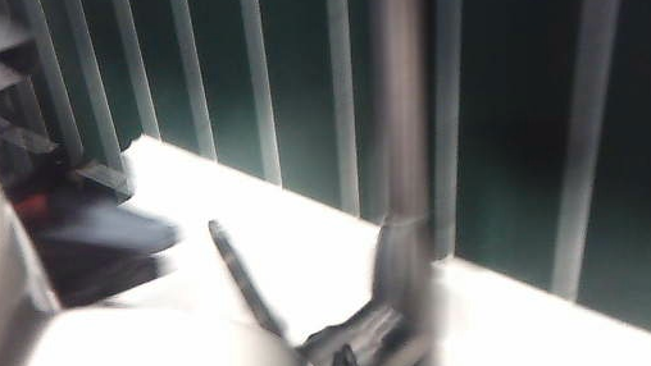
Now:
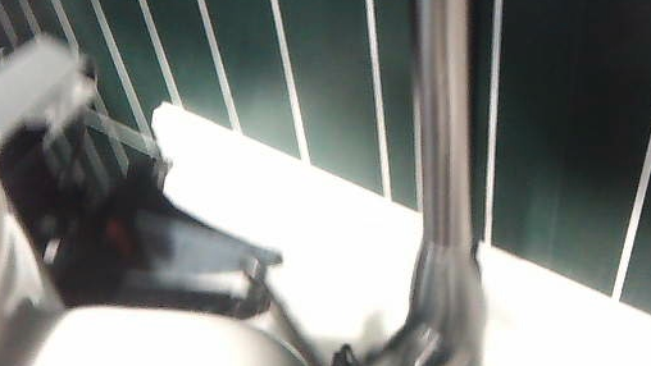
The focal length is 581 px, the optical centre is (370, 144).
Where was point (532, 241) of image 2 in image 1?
[491, 250]
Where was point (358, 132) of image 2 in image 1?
[328, 147]
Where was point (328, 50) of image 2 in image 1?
[303, 67]
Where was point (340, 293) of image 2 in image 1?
[305, 313]
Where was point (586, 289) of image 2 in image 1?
[541, 292]
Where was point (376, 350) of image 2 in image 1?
[338, 329]
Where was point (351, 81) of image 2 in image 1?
[323, 95]
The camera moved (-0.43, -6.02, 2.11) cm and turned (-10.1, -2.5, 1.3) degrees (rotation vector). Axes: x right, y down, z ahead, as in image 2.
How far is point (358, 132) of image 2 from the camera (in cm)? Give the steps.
Same point in image 1: (328, 147)
Lens distortion: small
Without the rotation = (328, 147) rotated by (10.1, 2.5, -1.3) degrees = (352, 44)
Parallax in y = 44 - 132 = -88 px
Pixels from centre = 44 - 144 = -100 px
Depth = (focal length * move down - pixels from centre * move ahead) / parallax = (581 * (-6.02) - (-100) * 2.11) / (-88) = (-3497.62 - (-211)) / (-88) = -3286.62 / (-88) = 37.3 cm
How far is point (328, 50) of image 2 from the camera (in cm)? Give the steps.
Same point in image 1: (303, 67)
Lens distortion: small
Without the rotation = (303, 67) rotated by (10.1, 2.5, -1.3) degrees = (324, -39)
Parallax in y = -39 - 50 = -89 px
Pixels from centre = -39 - 144 = -183 px
Depth = (focal length * move down - pixels from centre * move ahead) / parallax = (581 * (-6.02) - (-183) * 2.11) / (-89) = (-3497.62 - (-386.13)) / (-89) = -3111.49 / (-89) = 35.0 cm
